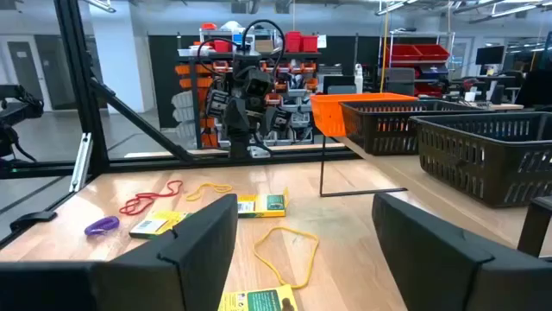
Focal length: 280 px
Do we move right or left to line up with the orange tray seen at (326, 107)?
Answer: right
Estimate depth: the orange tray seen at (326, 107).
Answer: 436mm
